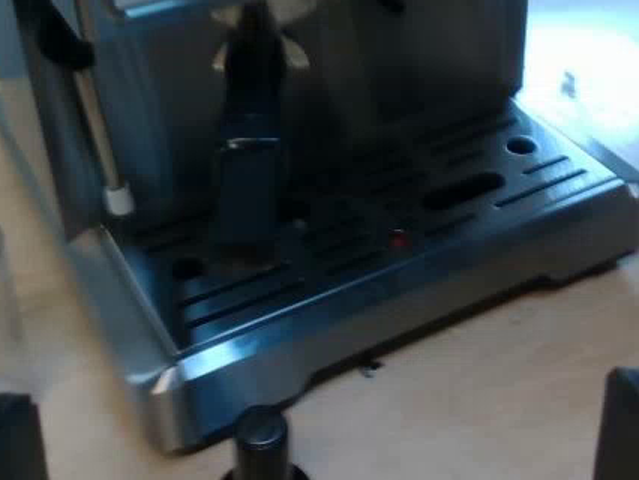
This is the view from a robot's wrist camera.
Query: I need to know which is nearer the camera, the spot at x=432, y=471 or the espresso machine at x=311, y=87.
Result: spot at x=432, y=471
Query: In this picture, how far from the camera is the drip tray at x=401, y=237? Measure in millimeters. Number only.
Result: 499
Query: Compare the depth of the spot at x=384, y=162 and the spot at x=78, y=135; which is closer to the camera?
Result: spot at x=78, y=135
